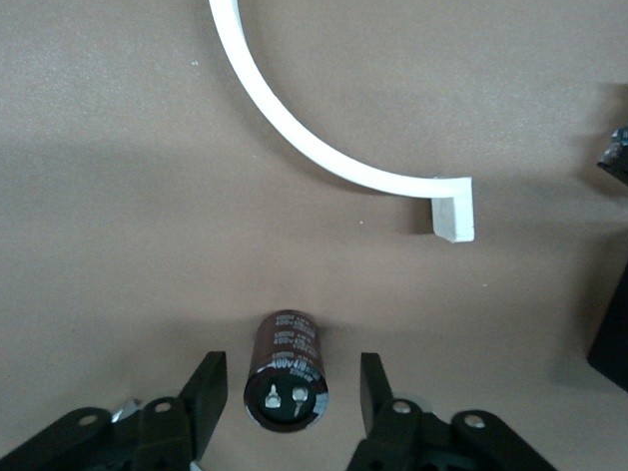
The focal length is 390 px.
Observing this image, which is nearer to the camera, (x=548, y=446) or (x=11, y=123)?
(x=11, y=123)

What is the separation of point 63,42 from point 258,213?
0.326ft

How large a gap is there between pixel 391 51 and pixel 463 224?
0.247 feet

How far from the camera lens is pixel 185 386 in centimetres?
12.9

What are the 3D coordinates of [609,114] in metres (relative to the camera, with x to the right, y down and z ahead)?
(0.129, -0.053, 0.167)

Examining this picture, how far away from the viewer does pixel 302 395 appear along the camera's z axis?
0.446 feet

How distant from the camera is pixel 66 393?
0.595ft

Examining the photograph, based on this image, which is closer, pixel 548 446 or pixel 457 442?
pixel 457 442

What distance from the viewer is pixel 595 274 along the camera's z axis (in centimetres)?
18.3

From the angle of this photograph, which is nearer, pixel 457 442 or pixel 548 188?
pixel 457 442

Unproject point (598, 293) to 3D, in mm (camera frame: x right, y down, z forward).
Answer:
(138, 28, 185)

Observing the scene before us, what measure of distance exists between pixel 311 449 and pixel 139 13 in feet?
0.692

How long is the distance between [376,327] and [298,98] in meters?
0.109

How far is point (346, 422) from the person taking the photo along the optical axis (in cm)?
19.3

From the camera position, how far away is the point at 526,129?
166 mm

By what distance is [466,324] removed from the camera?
0.607 feet

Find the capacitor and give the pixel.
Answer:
[288,371]

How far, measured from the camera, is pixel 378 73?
15.8 cm
